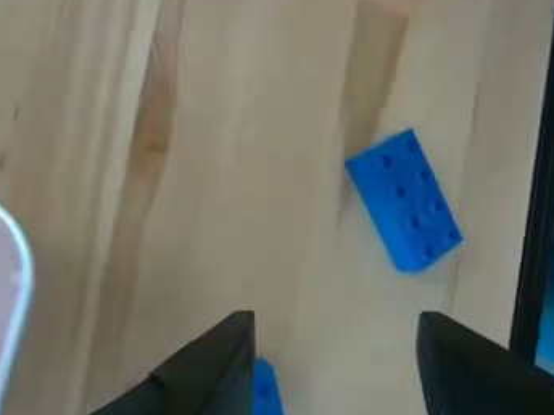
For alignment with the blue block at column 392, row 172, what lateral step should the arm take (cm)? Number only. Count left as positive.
-3.4
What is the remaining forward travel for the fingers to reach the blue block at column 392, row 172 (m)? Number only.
0.145
